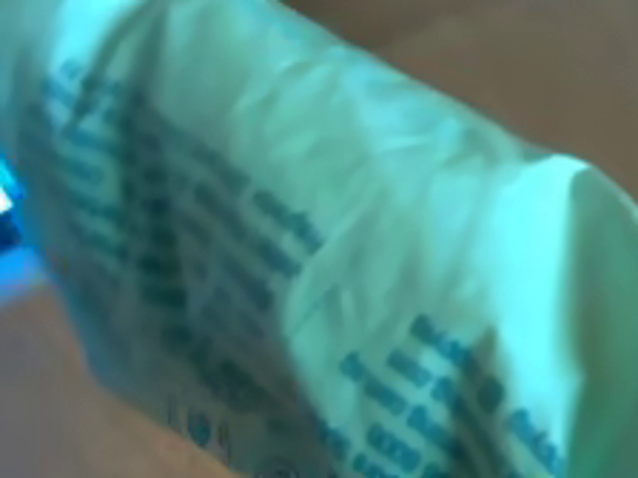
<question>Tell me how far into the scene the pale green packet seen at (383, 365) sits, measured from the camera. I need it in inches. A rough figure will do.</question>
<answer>3 inches</answer>
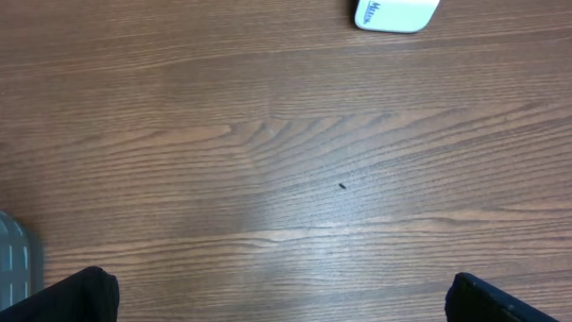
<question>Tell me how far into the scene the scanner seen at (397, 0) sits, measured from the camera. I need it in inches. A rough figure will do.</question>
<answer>15 inches</answer>
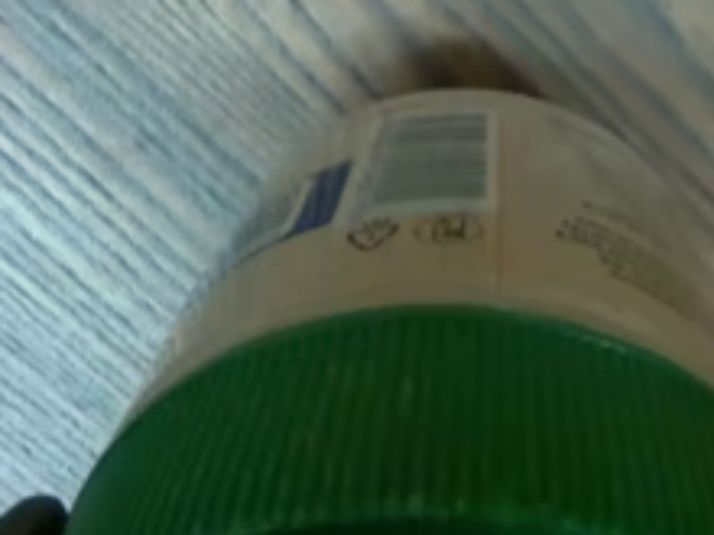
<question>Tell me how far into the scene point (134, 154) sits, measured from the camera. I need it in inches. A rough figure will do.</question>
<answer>7 inches</answer>
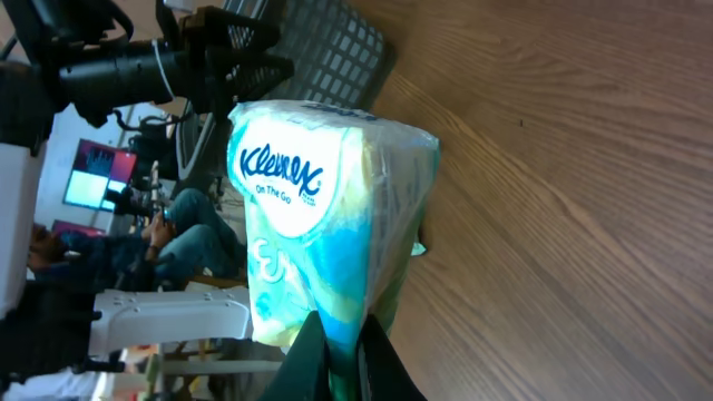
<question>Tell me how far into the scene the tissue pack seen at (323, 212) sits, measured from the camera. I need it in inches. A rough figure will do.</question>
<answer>3 inches</answer>
